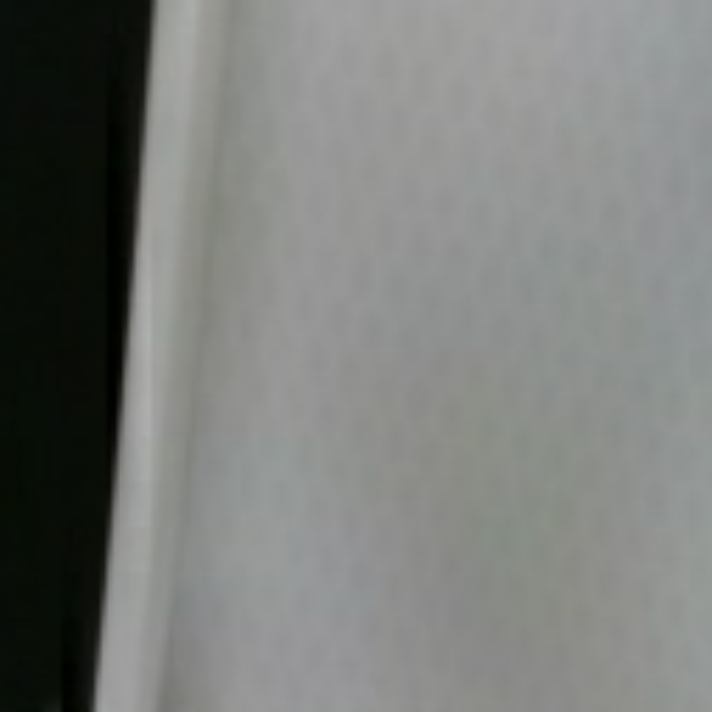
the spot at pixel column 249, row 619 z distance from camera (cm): 18.0
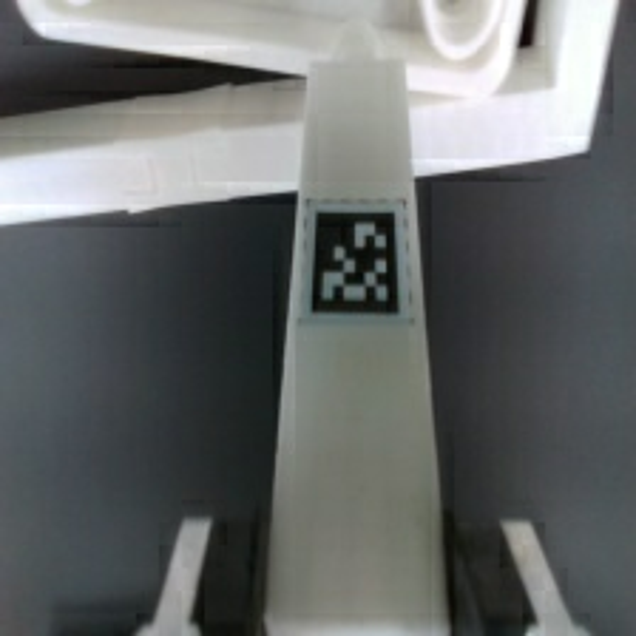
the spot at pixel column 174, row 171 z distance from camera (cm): 21.9
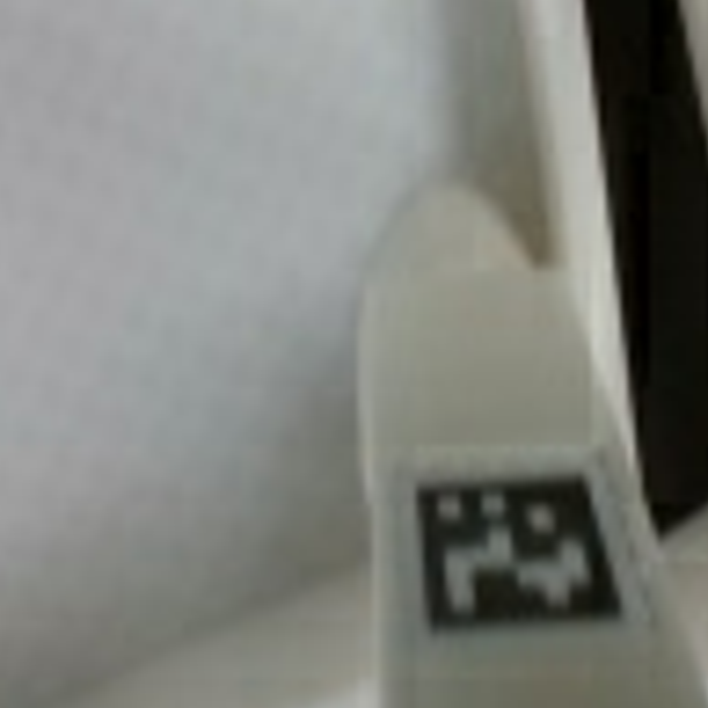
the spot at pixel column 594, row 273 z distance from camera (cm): 18.1
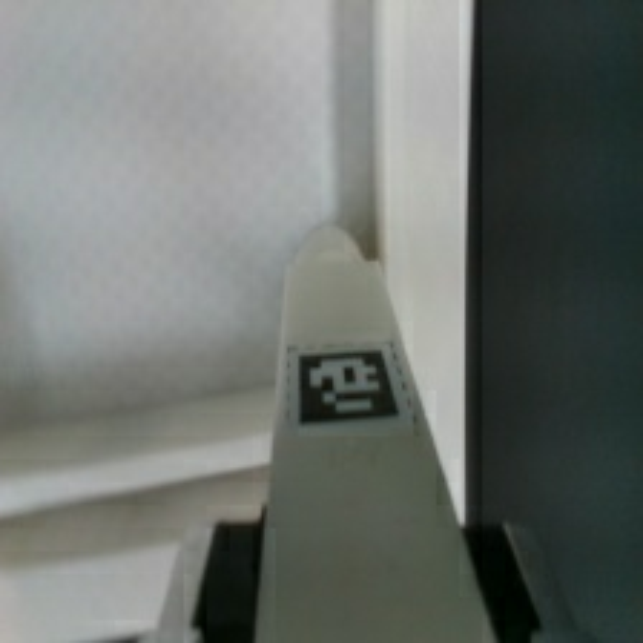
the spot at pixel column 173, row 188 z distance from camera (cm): 17.3
